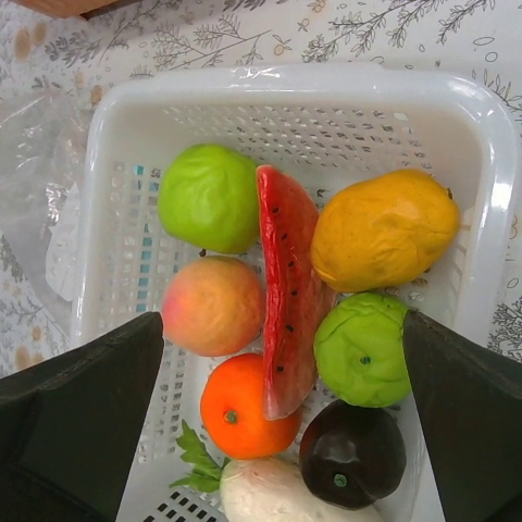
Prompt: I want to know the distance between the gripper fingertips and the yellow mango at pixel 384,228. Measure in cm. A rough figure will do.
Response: about 10 cm

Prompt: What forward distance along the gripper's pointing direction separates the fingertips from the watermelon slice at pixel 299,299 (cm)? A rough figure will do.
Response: about 8 cm

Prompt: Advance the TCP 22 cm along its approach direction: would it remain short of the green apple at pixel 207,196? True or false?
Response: false

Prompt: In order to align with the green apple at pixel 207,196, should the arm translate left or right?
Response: left

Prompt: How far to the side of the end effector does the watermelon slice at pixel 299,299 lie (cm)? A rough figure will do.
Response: right by 1 cm

